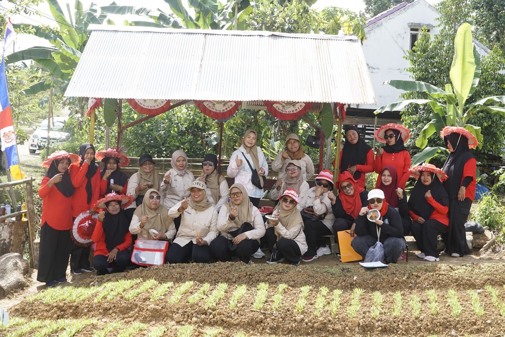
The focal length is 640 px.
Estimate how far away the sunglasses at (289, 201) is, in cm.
727.0
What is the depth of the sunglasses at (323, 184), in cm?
762.0
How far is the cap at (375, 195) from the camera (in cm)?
697.0
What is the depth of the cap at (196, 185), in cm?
698.0
